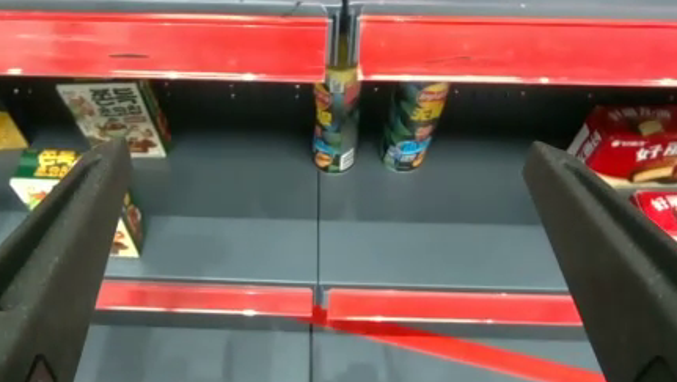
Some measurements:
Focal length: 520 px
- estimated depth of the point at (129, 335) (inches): 36.3
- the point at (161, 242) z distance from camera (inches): 25.1
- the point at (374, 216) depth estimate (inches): 26.6
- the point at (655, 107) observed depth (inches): 26.4
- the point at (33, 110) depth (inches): 27.9
